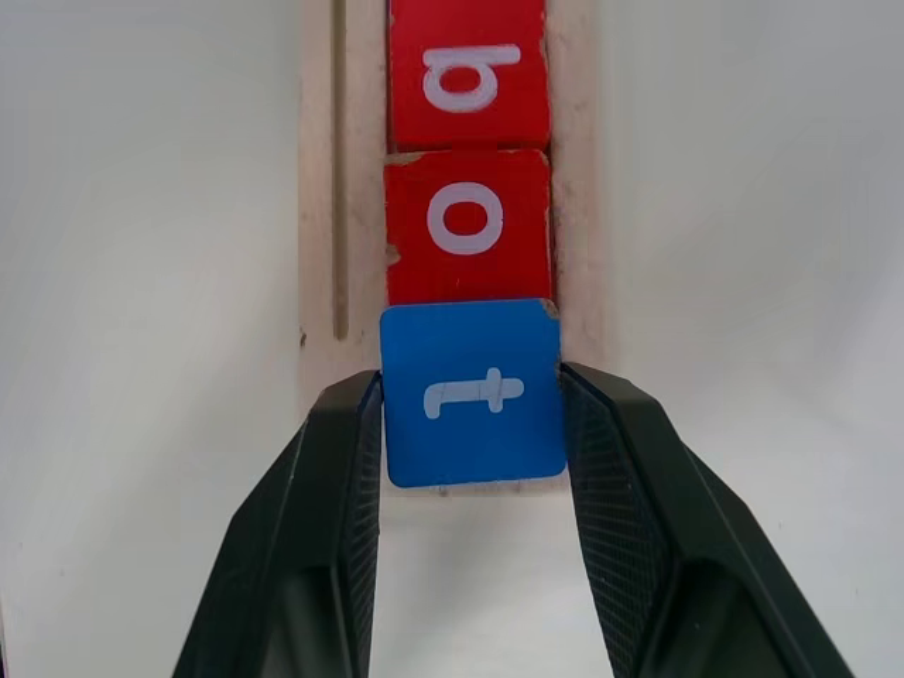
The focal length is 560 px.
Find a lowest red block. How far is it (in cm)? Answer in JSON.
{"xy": [466, 211], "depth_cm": 10.6}
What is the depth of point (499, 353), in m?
0.097
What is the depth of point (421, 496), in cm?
11.4
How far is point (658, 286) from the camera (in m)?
0.116
